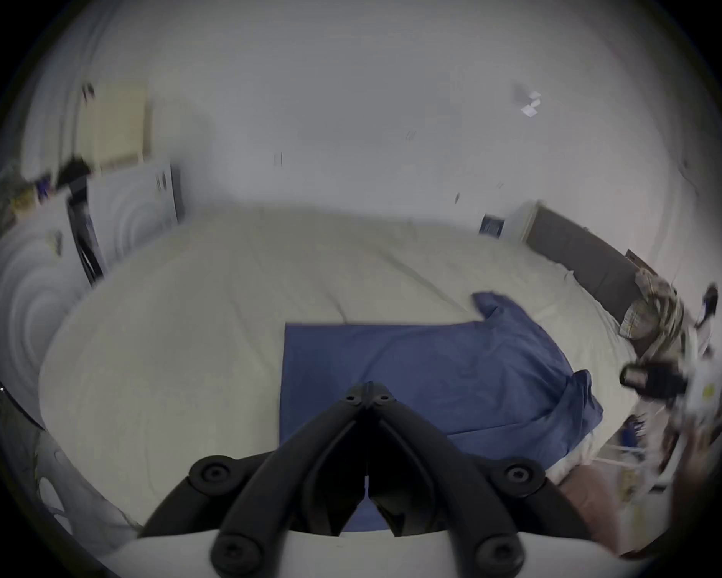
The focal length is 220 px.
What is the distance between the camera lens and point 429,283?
567 millimetres

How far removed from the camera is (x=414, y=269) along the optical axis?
622 mm

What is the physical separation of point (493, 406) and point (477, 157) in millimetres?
1210

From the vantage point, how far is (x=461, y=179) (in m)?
1.027

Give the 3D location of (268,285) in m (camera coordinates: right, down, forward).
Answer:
(-0.209, -0.008, 0.467)

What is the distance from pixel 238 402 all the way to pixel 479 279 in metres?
0.714

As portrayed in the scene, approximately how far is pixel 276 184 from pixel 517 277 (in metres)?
1.183

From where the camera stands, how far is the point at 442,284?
58.0cm

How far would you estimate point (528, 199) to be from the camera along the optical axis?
109.2 cm

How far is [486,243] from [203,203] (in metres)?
1.556

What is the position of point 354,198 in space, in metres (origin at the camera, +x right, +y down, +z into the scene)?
(-0.035, -0.465, 1.062)

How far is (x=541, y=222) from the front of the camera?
3.326ft

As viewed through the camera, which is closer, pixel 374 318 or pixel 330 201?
pixel 374 318

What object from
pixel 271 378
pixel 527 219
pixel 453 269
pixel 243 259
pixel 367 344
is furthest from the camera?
pixel 527 219

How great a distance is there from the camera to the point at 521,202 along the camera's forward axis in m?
1.105

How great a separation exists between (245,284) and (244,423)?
1.028ft

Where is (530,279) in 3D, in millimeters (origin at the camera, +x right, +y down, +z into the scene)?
(696, -40, 725)

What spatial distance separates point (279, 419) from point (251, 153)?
1.144m

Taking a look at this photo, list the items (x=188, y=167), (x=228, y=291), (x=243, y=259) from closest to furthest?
(x=228, y=291) < (x=243, y=259) < (x=188, y=167)

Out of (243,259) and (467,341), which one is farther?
(243,259)

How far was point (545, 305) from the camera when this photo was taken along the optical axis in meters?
0.582

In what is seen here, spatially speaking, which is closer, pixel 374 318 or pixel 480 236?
pixel 374 318

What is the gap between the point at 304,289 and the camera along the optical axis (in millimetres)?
476
